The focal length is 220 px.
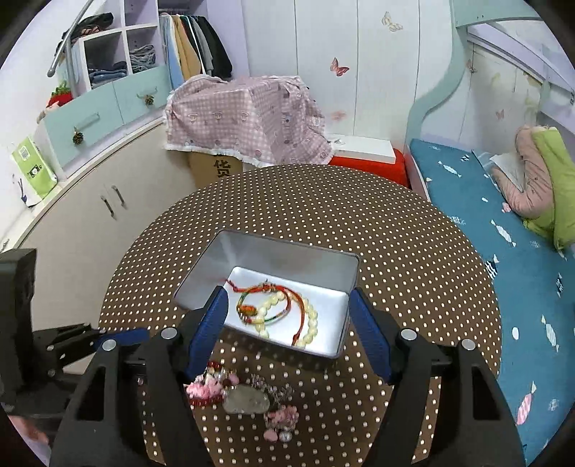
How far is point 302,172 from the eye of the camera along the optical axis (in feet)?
1.432

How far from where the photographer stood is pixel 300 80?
3.733 feet

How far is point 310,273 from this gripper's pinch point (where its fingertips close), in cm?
10.4

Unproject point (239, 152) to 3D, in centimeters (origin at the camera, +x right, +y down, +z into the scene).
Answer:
(-21.6, -36.6, 93.7)

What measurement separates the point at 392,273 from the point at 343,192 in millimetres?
178

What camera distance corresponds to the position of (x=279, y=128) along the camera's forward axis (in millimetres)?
1076

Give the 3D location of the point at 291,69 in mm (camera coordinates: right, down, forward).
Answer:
(29, -1113, 1200)

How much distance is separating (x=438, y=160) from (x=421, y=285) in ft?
3.993

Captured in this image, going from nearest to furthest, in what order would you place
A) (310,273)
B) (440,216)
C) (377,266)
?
(310,273)
(377,266)
(440,216)

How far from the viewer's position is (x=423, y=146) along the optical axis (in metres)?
1.178

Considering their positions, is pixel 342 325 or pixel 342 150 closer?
pixel 342 325

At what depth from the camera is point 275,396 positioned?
162 mm

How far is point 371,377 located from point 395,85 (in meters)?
1.554

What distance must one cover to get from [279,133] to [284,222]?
91.5 cm

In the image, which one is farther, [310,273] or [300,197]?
[300,197]

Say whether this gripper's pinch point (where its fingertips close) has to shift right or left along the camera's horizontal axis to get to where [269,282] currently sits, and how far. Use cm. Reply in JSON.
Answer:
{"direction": "left", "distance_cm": 2.2}

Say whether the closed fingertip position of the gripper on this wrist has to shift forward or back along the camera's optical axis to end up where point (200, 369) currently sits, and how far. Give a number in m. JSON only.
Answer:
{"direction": "back", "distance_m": 0.062}

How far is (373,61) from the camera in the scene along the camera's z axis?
100.7 cm

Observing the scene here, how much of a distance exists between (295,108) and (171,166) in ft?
2.416

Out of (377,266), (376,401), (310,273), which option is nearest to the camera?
(376,401)

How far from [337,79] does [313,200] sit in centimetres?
129.4

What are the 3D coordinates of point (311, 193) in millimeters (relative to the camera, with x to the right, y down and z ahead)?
(41, -72, 383)

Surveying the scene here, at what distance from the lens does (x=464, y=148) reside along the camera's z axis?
1141 mm

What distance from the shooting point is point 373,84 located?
1.122 metres

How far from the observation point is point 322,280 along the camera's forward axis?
23.3 centimetres

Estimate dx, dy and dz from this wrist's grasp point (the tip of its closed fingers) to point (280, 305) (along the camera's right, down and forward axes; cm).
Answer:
(-0.9, 3.9, 10.0)

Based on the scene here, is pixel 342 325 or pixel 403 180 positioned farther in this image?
pixel 403 180
